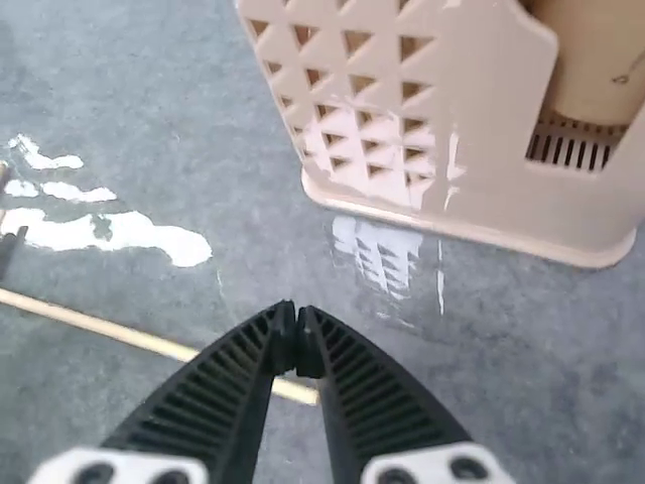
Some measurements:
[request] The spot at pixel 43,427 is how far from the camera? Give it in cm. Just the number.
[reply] 19.2
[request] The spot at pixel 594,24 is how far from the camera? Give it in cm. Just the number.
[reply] 10.1
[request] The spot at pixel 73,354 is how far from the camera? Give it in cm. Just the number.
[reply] 20.6
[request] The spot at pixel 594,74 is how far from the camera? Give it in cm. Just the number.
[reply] 11.2
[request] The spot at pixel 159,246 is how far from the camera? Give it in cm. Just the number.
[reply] 22.5
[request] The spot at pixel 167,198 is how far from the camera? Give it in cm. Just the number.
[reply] 23.9
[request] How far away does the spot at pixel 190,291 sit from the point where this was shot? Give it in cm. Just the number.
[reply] 21.0
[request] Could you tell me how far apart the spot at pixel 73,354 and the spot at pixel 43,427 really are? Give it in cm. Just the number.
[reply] 3.1
